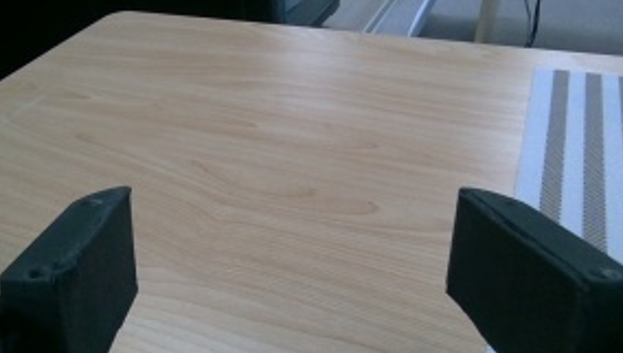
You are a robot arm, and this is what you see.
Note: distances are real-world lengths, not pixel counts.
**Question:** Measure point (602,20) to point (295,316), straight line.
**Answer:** 216.3 centimetres

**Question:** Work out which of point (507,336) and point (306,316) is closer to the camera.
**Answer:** point (507,336)

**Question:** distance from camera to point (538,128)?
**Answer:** 36.4 centimetres

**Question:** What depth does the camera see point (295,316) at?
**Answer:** 24.7 centimetres

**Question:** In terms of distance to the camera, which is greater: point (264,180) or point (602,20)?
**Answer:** point (602,20)

